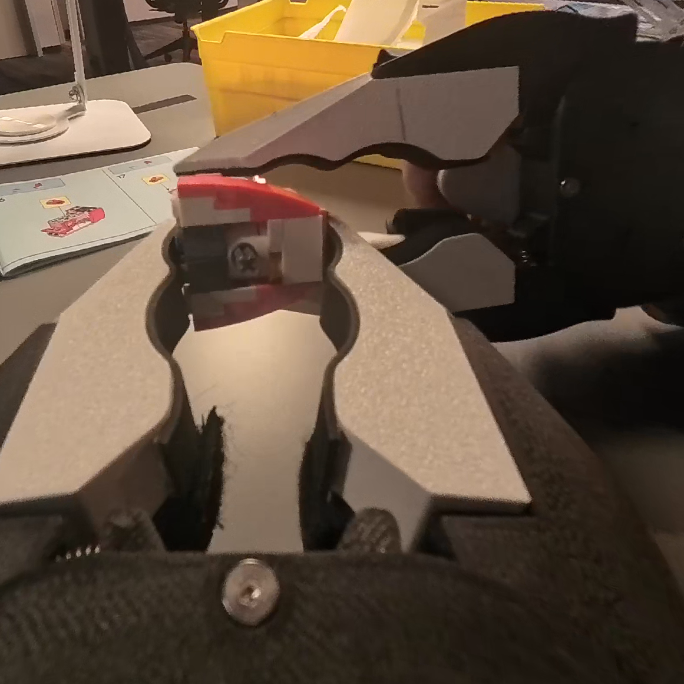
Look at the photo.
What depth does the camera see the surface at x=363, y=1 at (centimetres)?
40.1 centimetres.
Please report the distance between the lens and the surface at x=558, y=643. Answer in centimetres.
5.7 centimetres.
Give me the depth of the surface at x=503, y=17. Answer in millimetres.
127 millimetres.
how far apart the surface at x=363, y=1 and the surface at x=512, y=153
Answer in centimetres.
35.3 centimetres.
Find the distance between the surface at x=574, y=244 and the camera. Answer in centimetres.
15.4 centimetres.
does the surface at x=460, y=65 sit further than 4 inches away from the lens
Yes.
